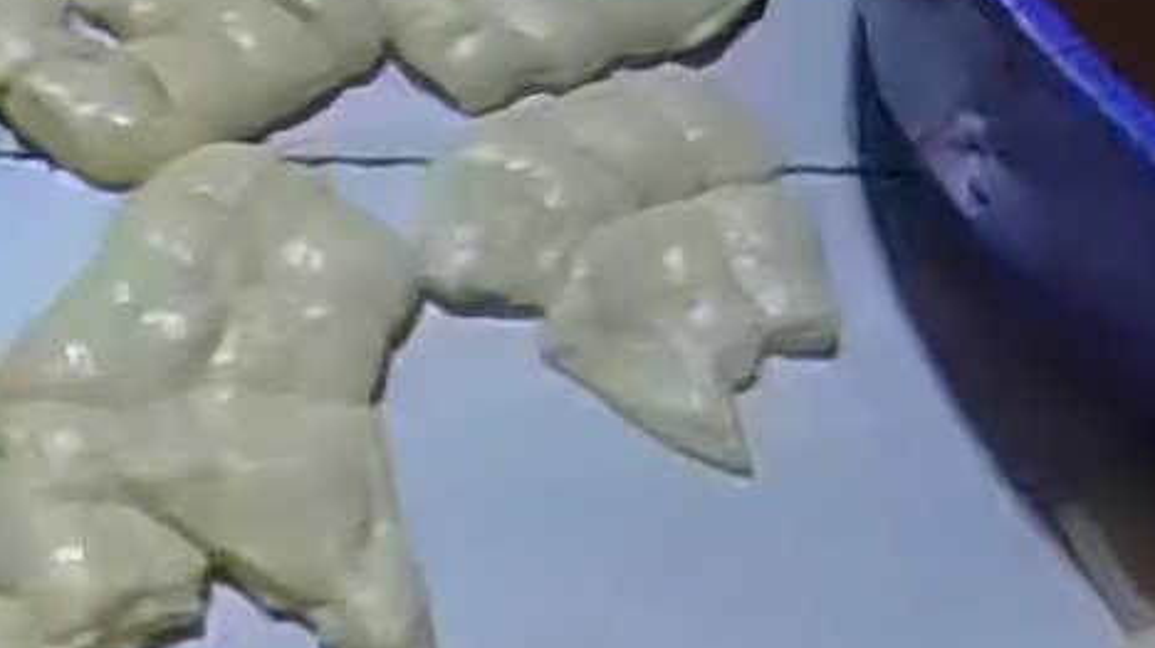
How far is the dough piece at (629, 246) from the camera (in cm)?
52.7
